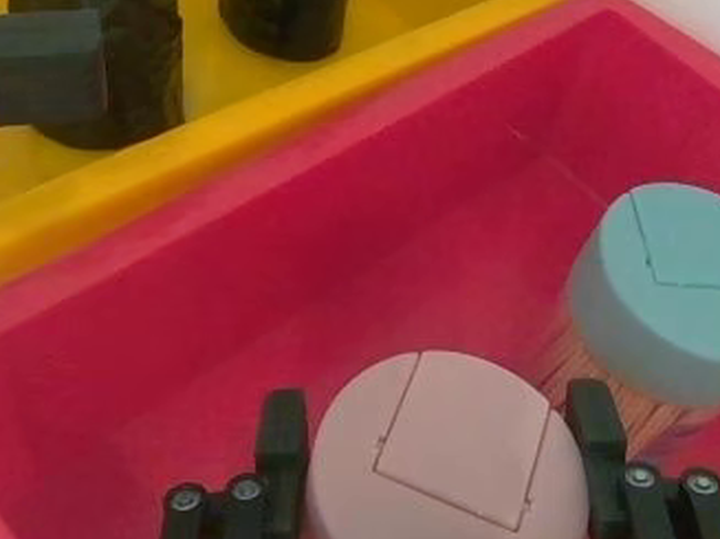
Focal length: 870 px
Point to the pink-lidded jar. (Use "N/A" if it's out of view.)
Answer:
(x=441, y=471)
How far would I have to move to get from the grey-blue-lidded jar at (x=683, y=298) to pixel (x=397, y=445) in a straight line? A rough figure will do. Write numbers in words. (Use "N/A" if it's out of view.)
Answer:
Seven centimetres.
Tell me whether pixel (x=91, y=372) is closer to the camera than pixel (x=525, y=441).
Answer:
Nope.
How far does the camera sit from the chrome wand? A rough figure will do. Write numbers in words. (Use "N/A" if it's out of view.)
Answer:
N/A
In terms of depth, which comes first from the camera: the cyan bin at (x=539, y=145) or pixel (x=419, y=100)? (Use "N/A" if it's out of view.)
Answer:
N/A
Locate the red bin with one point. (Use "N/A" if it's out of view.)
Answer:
(x=25, y=430)
